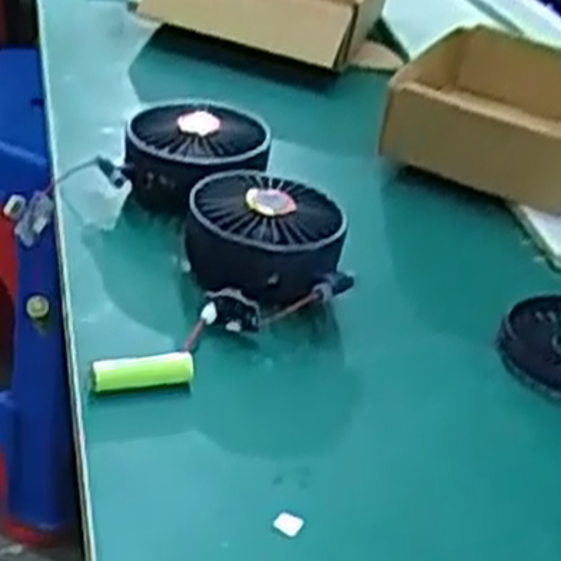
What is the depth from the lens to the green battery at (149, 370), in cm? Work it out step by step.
Opposite edges: (92, 377), (194, 367)
Real size across the view: about 5.0 cm
Apparent size = sqrt((194 - 92)^2 + (377 - 367)^2) = 102 px
Focal length: about 1150 px
Distance = focal length * real size / apparent size = 1150 * 5.0 / 102 = 56.4 cm
